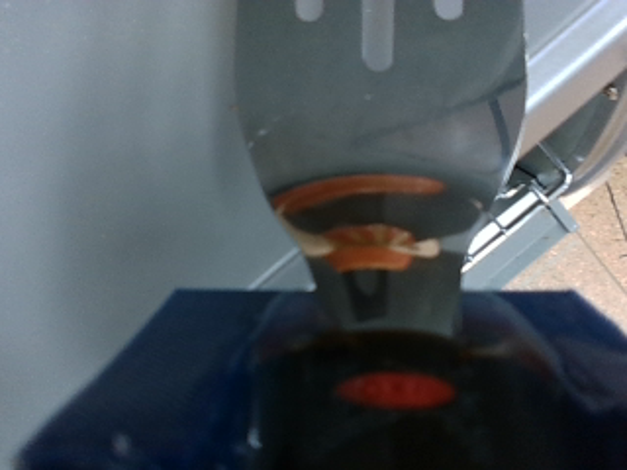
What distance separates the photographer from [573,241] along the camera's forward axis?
37.4 centimetres

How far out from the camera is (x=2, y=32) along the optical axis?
0.451 feet

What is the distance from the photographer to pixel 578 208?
37.8cm

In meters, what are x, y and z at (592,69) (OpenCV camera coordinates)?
(0.069, -0.042, 0.154)

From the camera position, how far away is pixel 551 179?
257 millimetres

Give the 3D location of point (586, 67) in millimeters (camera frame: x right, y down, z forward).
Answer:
(66, -42, 151)

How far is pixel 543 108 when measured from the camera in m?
0.152

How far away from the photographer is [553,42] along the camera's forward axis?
14.6 centimetres

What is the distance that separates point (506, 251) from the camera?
307 millimetres

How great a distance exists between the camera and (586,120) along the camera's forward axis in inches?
8.74

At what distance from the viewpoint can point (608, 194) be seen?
1.239 feet

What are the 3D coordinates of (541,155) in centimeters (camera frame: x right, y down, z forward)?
(9.2, -3.3, 25.4)
